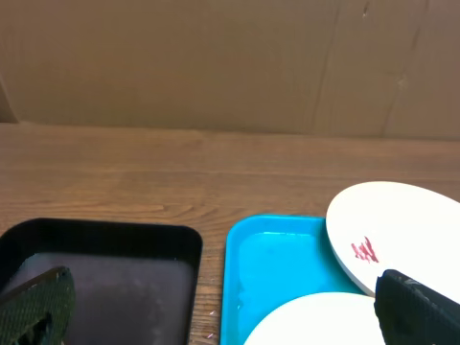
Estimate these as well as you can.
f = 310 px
**Would a gripper entering from the left border of the photo reach the white plate at (414, 234) sooner than one entering from the right border?**
no

**In a top-bottom mirrored copy of this photo, which side shows the narrow black tray at (131, 262), right or left?**
left

